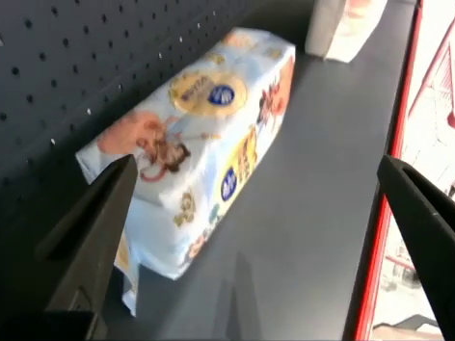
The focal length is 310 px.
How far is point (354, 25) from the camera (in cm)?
43.4
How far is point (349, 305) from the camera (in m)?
0.244
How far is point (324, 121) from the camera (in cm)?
38.8
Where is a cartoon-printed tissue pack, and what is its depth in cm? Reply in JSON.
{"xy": [196, 133], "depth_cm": 21.3}
